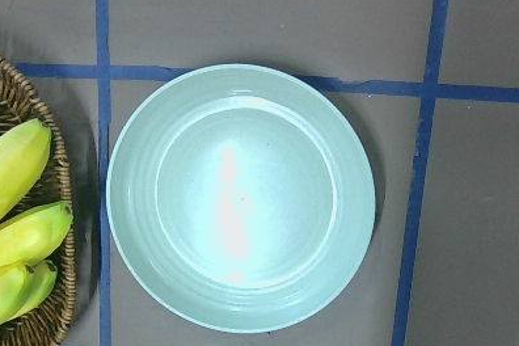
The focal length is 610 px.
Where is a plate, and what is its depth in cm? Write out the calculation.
Position in the image: (240, 201)
Opposite edges: (106, 198), (374, 198)
Size in the image = 374 − 106 = 268 px
Real size ≈ 19.4 cm
Depth = focal length × real size / size in the image = 610 × 19.4 / 268 = 44.2 cm
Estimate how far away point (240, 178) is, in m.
0.453
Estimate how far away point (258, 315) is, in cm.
46.5
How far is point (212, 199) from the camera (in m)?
0.460
